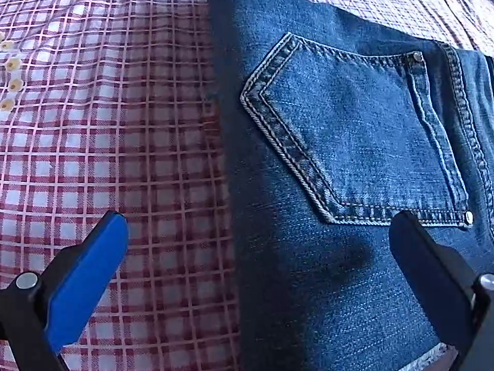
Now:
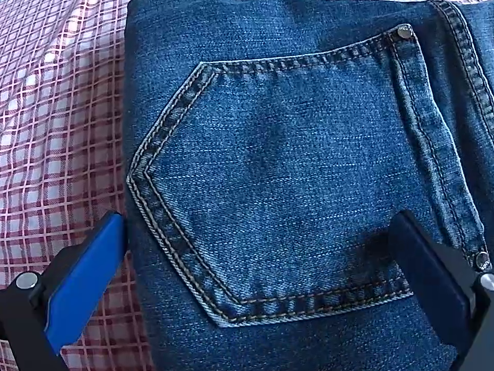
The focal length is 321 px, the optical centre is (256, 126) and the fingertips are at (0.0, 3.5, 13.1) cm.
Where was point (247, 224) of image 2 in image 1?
[341, 145]
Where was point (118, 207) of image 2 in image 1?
[178, 138]
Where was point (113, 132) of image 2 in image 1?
[174, 74]
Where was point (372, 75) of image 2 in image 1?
[396, 79]
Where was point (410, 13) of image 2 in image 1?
[421, 45]
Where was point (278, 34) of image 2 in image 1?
[333, 33]
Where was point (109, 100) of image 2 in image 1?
[170, 47]
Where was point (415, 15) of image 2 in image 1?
[425, 47]
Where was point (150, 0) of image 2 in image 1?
out of view
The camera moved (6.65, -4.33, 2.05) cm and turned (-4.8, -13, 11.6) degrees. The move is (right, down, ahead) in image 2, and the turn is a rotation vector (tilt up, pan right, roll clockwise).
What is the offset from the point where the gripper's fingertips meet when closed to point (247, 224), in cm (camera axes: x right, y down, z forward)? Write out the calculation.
Same point in image 1: (341, 145)
Lens distortion: small
With the camera's turn undone = (341, 145) rotated by (4.8, 13, -11.6) degrees = (425, 92)
Parallax in x = 425 - 247 = 178 px
Pixels from centre = 425 - 256 = 169 px
Depth = (focal length · move right - pixels from centre · move ahead) / parallax = (321 · 6.65 - 169 · 2.05) / 178 = (2134.65 - 346.45) / 178 = 1788.2 / 178 = 10.0 cm
Right of the camera = (x - centre x) · depth / focal length = (247 - 256) · 10.0 / 321 = -0.3 cm
Down from the camera = (y - centre y) · depth / focal length = (224 - 126) · 10.0 / 321 = 3.1 cm
Offset = (right, down, depth) - fingertips = (-0.3, 3.1, 10.0) - (0.0, 3.5, 13.1) = (-0.3, -0.4, -3.1) cm
Between the fingers? maybe
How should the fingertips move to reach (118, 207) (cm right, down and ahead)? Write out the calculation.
Same point in image 1: (178, 138)
Lens distortion: too large to triangulate
Depth ≈ 14.5 cm
Right of the camera ≈ -6.8 cm
Down from the camera ≈ 4.0 cm
Offset = (right, down, depth) - fingertips = (-6.8, 4.0, 14.5) - (0.0, 3.5, 13.1) = (-6.8, 0.5, 1.4) cm
Between the fingers? no
